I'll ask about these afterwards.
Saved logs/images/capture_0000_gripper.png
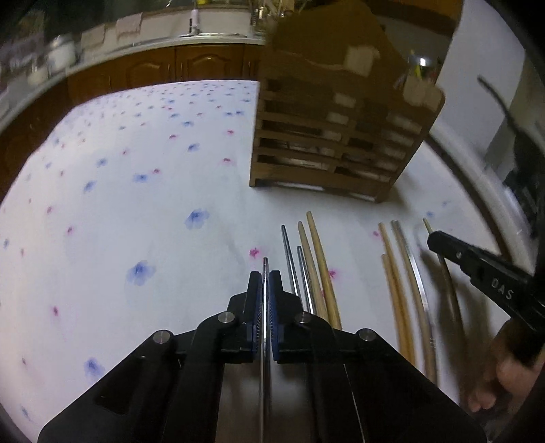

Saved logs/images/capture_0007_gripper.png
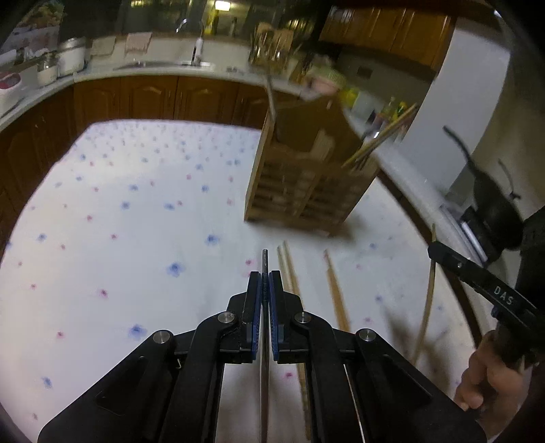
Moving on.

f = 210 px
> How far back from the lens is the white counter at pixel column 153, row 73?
about 799 millimeters
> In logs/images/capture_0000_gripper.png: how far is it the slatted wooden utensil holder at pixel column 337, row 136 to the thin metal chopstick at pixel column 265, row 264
about 107 millimeters
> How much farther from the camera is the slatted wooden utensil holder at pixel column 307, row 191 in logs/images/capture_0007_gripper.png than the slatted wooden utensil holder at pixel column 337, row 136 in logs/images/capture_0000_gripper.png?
109 millimeters
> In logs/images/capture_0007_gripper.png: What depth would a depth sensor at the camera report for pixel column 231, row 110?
about 1089 millimeters
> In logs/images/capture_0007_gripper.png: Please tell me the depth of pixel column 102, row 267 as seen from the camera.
about 174 millimeters
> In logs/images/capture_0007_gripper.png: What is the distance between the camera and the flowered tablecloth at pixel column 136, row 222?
about 229 millimeters
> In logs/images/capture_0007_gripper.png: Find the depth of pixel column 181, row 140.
about 389 millimeters
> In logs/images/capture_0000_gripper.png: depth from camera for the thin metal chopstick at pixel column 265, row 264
about 136 millimeters
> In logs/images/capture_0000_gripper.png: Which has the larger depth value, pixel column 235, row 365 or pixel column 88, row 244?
pixel column 88, row 244
